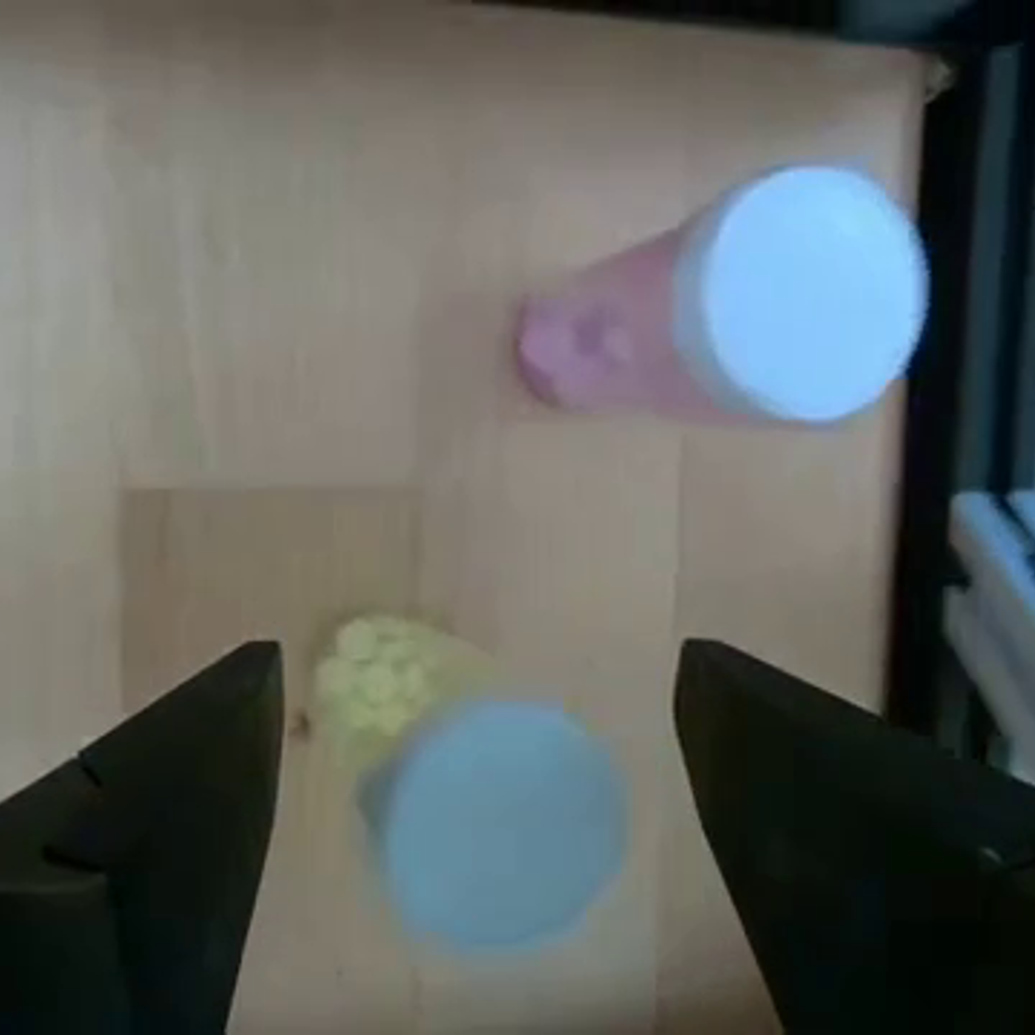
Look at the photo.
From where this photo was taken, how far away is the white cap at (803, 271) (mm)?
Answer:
94
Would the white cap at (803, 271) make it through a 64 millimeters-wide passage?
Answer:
Yes
